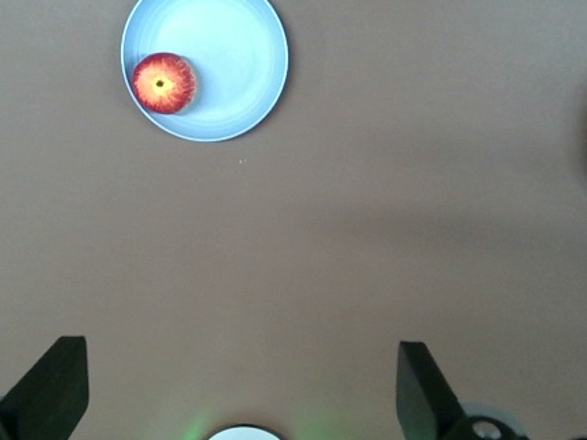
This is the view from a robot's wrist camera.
Which half of the picture (left or right) would you mask so that the apple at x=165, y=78 stays visible? right
Measuring x from the photo's centre, increasing to the right, is the apple's horizontal error positive or negative? negative
Which would hide a smaller part of the camera image when carried close to the lens, the apple or the blue plate at x=207, y=16? the apple
If a list named the blue plate at x=207, y=16 as the compact one and the apple as the bulky one, would the list contain an error? yes
